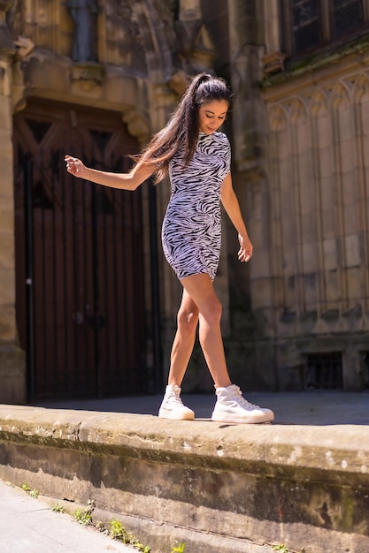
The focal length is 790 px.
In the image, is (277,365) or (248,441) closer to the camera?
(248,441)

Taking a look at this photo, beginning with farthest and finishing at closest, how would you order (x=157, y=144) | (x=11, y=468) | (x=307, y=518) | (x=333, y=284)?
1. (x=333, y=284)
2. (x=11, y=468)
3. (x=157, y=144)
4. (x=307, y=518)

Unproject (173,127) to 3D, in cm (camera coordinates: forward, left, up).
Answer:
(389, 5, 74)

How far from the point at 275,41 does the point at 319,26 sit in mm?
600

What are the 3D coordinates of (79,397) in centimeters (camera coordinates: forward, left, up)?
(906, 121, -140)

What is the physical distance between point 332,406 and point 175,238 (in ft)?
11.2

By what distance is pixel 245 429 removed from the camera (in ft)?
10.4

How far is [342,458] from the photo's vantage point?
2.71 meters

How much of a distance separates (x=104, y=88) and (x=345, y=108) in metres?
2.90

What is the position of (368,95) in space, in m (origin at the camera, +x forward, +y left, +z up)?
(9.01, -2.11, 2.07)

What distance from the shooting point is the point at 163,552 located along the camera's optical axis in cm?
345

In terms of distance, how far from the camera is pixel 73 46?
373 inches

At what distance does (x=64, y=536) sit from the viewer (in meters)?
3.70

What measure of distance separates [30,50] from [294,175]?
3471mm

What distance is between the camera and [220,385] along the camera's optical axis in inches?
147

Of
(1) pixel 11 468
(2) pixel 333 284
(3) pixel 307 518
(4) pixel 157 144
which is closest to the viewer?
(3) pixel 307 518

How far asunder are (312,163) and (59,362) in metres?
3.86

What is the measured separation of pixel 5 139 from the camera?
8273 millimetres

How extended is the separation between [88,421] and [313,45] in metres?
7.16

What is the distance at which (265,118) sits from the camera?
10117mm

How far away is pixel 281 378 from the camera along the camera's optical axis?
9625 mm

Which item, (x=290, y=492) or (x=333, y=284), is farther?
(x=333, y=284)

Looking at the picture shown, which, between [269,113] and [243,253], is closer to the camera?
[243,253]
